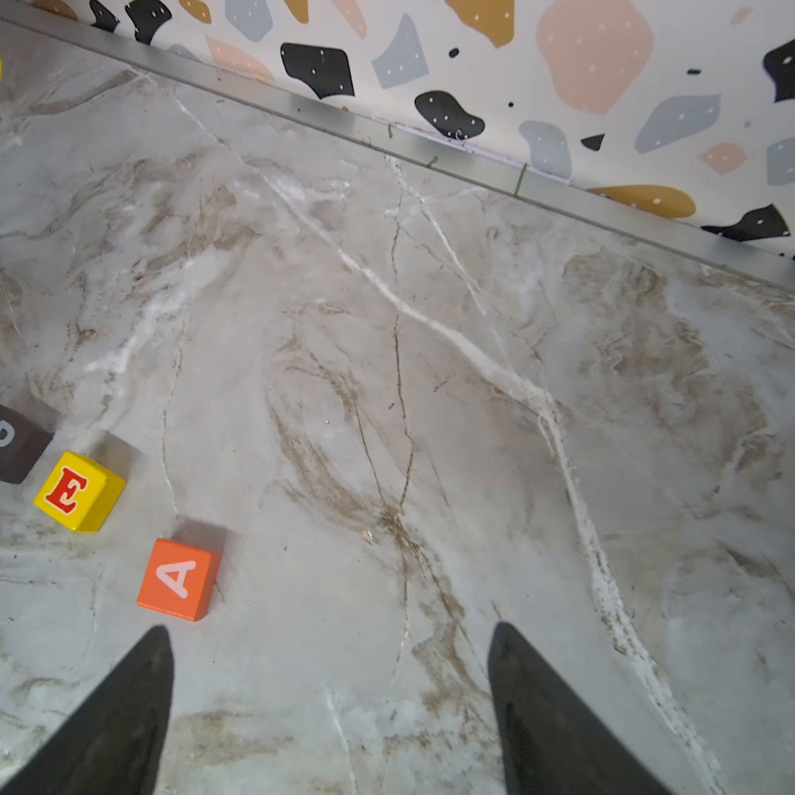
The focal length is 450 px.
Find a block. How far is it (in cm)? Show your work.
Position in the image: (83, 487)
Endpoints: (50, 475), (109, 512)
Size in pixels = sqrt((109 - 50)^2 + (512 - 475)^2) = 70 px
Actual size ≈ 3.3 cm
Depth = focal length * actual size / size in pixels = 450 * 3.3 / 70 = 21.2 cm
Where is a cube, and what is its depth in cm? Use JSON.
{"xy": [7, 442], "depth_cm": 23.6}
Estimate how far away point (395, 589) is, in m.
0.21
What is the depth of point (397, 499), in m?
0.23
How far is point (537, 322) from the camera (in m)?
0.25
